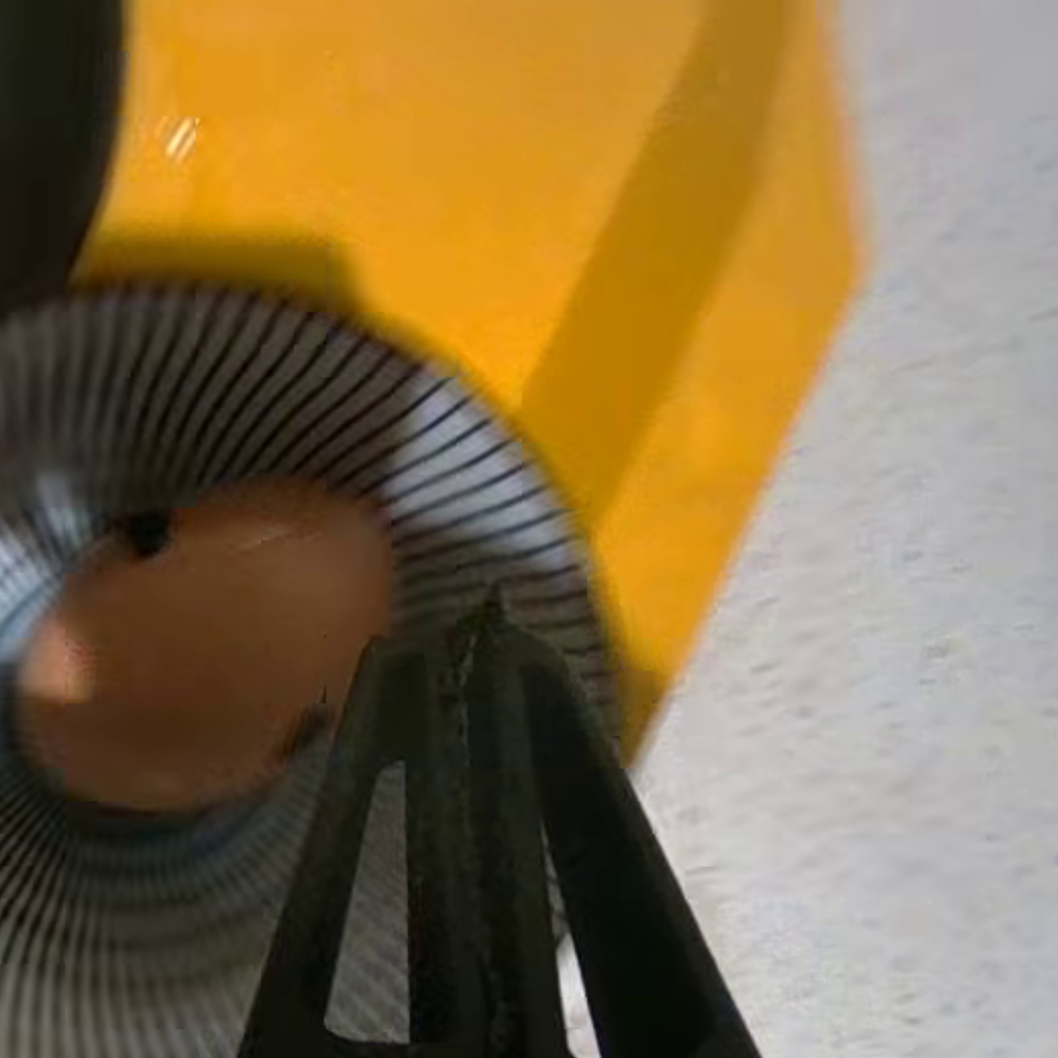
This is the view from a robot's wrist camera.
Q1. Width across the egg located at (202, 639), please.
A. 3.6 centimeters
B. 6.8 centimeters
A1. A

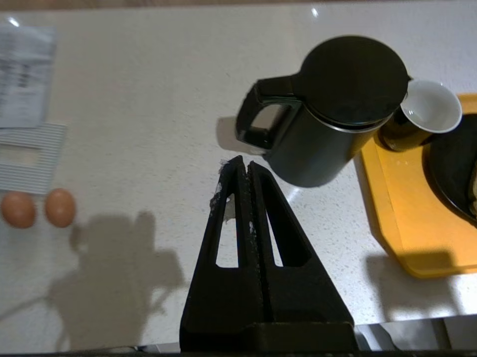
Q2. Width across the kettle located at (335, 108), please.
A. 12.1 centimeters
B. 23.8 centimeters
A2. A

